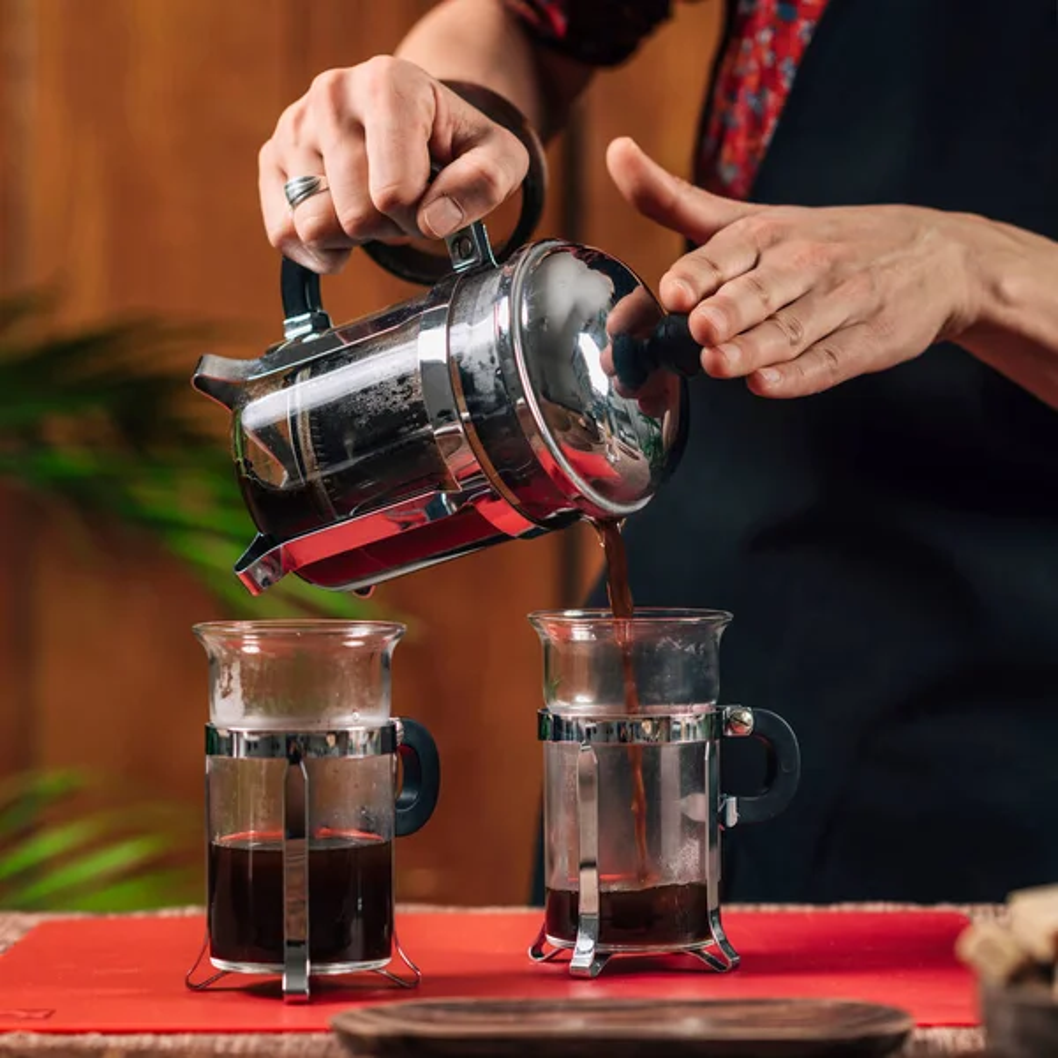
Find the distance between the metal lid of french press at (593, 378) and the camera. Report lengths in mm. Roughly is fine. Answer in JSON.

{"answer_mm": 890}

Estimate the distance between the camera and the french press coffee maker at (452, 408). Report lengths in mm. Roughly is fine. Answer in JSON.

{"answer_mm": 888}

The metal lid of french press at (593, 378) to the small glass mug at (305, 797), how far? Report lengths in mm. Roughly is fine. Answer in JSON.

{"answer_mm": 172}

